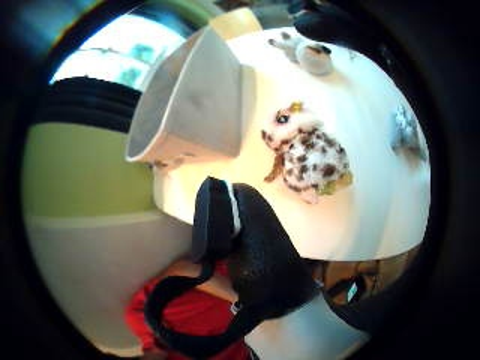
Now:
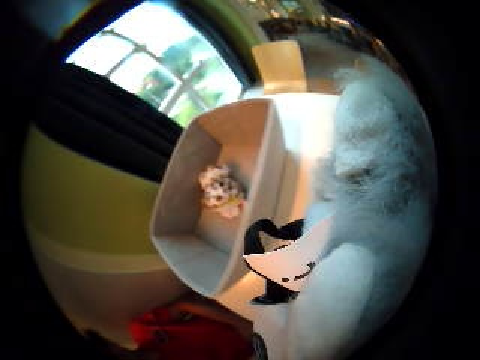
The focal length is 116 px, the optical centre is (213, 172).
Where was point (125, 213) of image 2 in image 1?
[108, 170]
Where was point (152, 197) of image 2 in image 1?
hidden
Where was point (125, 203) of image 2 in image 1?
[106, 160]
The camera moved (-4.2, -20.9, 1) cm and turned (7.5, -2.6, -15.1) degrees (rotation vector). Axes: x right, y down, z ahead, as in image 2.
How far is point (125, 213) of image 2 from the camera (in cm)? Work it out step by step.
In image 1: (108, 170)
Lens distortion: too large to triangulate
Depth by eye ≈ 34.2 cm
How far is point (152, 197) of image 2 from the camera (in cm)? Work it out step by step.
In image 1: hidden, so can't triangulate
Depth by eye ≈ 42.1 cm
